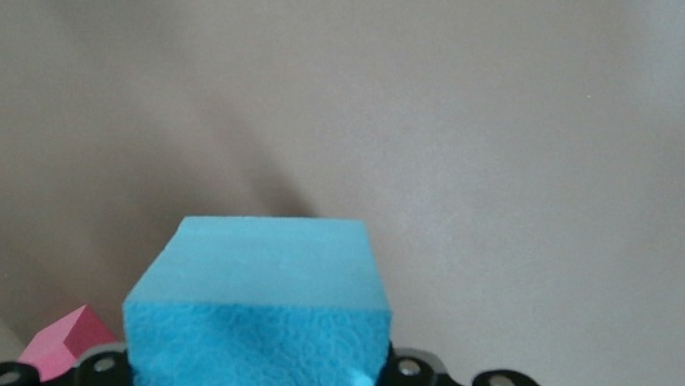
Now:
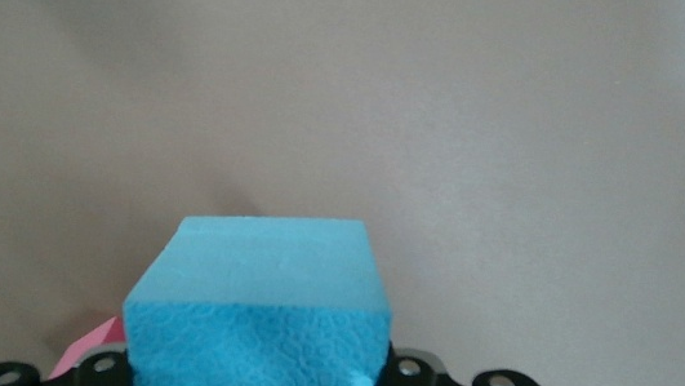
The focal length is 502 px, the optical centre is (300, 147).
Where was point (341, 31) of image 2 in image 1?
[324, 31]
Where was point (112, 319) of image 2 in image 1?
[80, 309]
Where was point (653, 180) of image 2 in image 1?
[618, 191]
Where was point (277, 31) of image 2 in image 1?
[262, 27]
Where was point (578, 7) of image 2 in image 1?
[555, 20]
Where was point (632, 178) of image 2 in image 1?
[599, 189]
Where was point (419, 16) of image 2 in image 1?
[402, 20]
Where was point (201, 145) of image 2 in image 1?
[180, 136]
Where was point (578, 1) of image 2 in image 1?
[555, 15]
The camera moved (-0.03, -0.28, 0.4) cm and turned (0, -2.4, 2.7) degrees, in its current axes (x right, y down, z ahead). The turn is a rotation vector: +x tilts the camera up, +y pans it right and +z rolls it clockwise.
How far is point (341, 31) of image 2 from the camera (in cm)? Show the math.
In image 1: (324, 31)
Lens distortion: small
Without the rotation = (324, 31) rotated by (0, 2.4, -2.7) degrees = (340, 29)
Shift in y = 29 - 31 = -2 px, too small to triangulate
Estimated depth ≈ 41.9 cm
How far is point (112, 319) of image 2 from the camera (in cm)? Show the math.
In image 1: (80, 309)
Lens distortion: small
Without the rotation = (80, 309) rotated by (0, 2.4, -2.7) degrees = (112, 316)
Shift in y = 316 - 319 = -3 px, too small to triangulate
Estimated depth ≈ 46.9 cm
